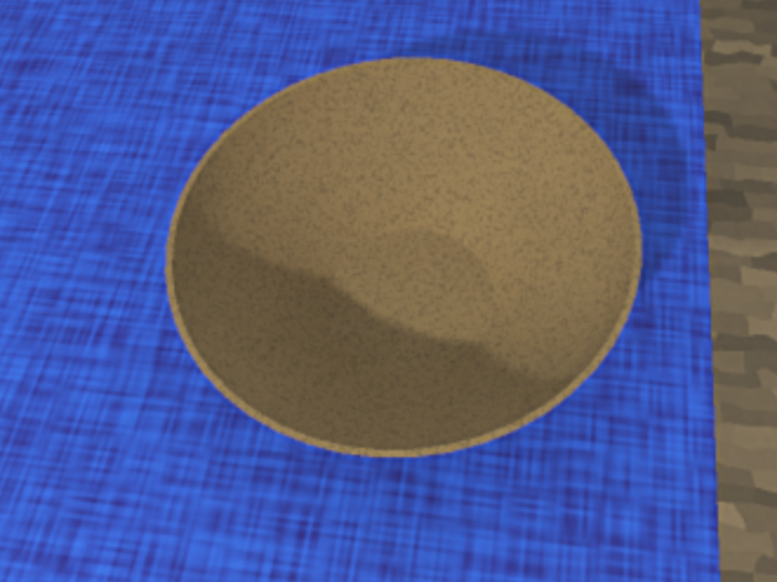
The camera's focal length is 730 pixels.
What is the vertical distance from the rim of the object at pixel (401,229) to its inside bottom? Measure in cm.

6.8

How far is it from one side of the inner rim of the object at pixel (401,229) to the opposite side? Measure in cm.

22.5

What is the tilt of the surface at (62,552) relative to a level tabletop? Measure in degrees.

0

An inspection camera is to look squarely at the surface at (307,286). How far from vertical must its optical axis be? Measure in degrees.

37

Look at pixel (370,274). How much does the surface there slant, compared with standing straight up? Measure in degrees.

90

